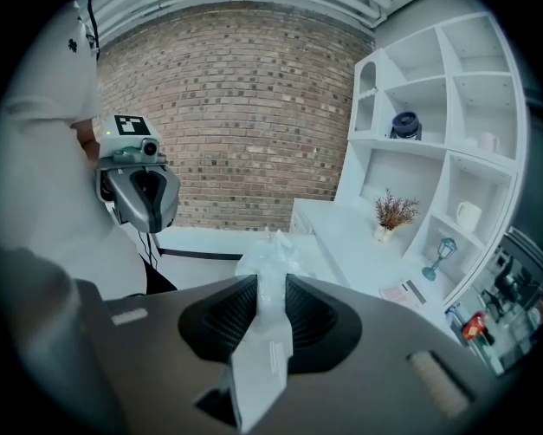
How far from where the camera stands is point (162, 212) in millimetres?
109

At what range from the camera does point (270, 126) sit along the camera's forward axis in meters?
0.871

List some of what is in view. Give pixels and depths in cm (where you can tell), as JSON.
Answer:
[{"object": "wad", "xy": [272, 253], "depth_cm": 12.2}, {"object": "pot", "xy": [392, 212], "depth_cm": 48.0}, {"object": "dark jar", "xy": [405, 126]}, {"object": "white cup", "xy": [470, 216]}]

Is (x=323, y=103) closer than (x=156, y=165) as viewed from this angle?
No

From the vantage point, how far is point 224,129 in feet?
2.776

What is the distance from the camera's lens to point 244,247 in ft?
4.466

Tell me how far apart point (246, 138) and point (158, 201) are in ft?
3.226

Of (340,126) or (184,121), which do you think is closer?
(184,121)

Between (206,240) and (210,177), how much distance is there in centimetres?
66.0

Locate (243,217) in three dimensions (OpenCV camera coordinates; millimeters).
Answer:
(-264, 4, 1227)

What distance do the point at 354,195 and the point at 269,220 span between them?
32.71 inches

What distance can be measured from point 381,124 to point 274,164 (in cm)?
80.6

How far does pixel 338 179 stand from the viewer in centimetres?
113.1

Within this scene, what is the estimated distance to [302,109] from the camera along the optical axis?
81.8 centimetres

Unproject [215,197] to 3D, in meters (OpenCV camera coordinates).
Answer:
(-0.500, -0.179, 1.099)

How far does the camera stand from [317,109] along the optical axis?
0.819 meters

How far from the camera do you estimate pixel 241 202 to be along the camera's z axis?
1.149 m

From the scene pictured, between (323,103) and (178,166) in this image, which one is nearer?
(323,103)
